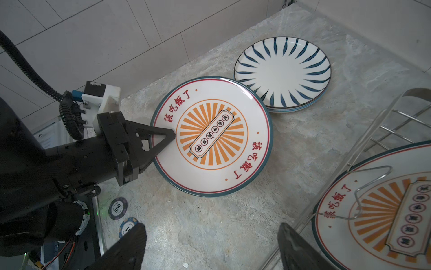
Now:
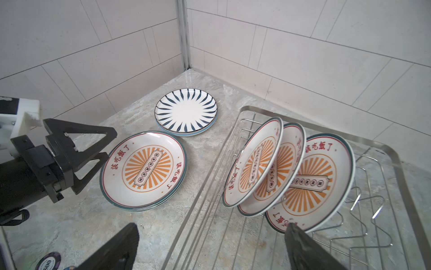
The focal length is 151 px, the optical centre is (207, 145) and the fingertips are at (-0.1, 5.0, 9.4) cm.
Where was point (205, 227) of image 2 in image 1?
[272, 244]
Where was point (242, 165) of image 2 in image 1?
[359, 188]
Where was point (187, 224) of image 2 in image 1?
[250, 230]
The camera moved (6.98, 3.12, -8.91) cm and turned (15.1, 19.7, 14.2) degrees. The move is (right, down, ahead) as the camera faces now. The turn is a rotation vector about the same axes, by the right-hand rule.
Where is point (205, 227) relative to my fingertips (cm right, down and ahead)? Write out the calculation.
Same point in image 1: (272, 244)
Lens distortion: small
Without the rotation = (272, 244) rotated by (-15.1, -19.7, -14.2) degrees = (253, 280)
Parallax in y = 280 - 227 = 53 px
Pixels from centre = 280 - 145 = 135 px
Depth = (focal length * move down - pixels from centre * move ahead) / parallax = (151 * 3.12 - 135 * (-8.91)) / 53 = (471.12 - (-1202.85)) / 53 = 1673.97 / 53 = 31.6 cm
Right of the camera ≈ -0.4 cm
Down from the camera ≈ 15.9 cm
From the fingertips = (right, down, depth) - fingertips = (-0.4, 15.9, 31.6) - (-0.1, 5.0, 9.4) = (-0.3, 10.9, 22.2) cm
If I closed now, would that point be between the fingertips? no
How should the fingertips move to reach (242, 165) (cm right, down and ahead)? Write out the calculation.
Same point in image 1: (359, 188)
Lens distortion: small
Without the rotation = (359, 188) rotated by (-15.1, -19.7, -14.2) degrees = (294, 191)
Parallax in x = 294 - 242 = 52 px
Pixels from centre = 294 - 207 = 87 px
Depth = (focal length * move right - pixels from centre * move ahead) / parallax = (151 * 6.98 - 87 * (-8.91)) / 52 = (1053.98 - (-775.17)) / 52 = 1829.15 / 52 = 35.2 cm
Right of the camera ≈ 8.0 cm
Down from the camera ≈ 4.3 cm
From the fingertips = (right, down, depth) - fingertips = (8.0, 4.3, 35.2) - (-0.1, 5.0, 9.4) = (8.1, -0.7, 25.8) cm
If I closed now, would that point be between the fingertips? no
